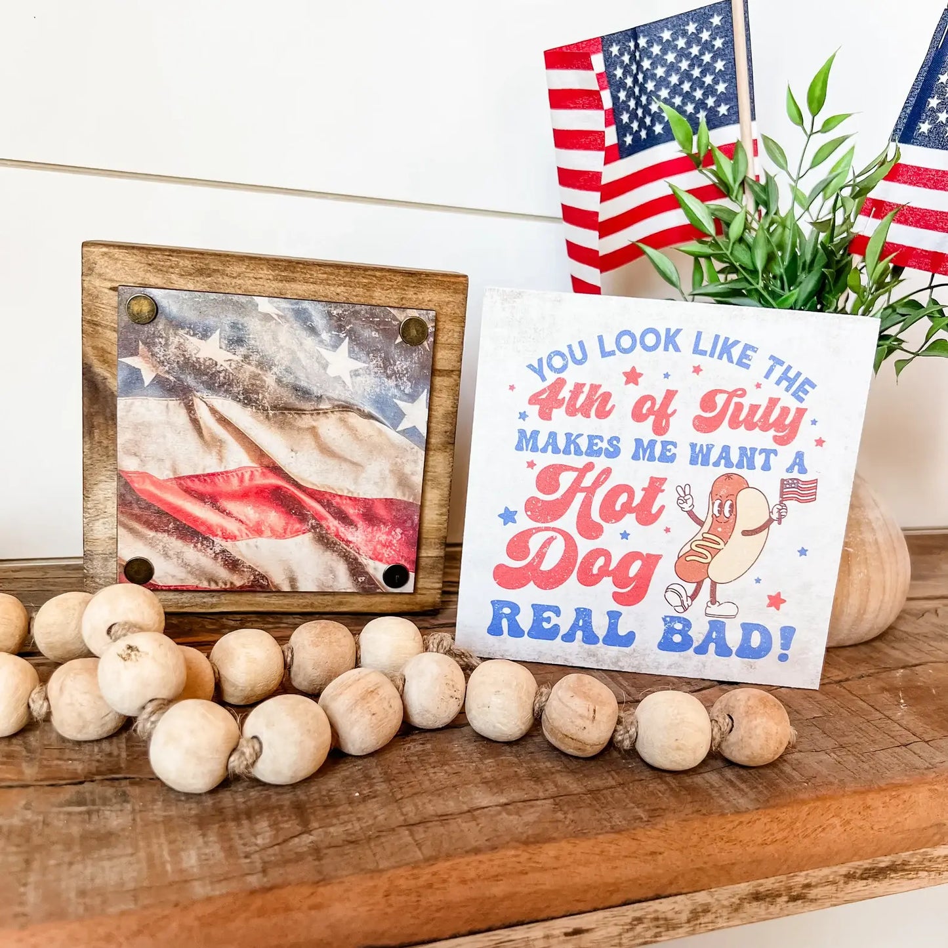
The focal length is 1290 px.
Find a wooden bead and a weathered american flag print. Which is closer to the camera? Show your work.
Wooden bead: at (193, 745), depth ≈ 31.9 cm
Weathered american flag print: at (270, 443), depth ≈ 40.2 cm
Depths: 31.9 < 40.2
Closer to the camera: wooden bead
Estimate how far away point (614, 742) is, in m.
0.357
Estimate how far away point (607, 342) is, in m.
0.385
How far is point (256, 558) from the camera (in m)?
0.408
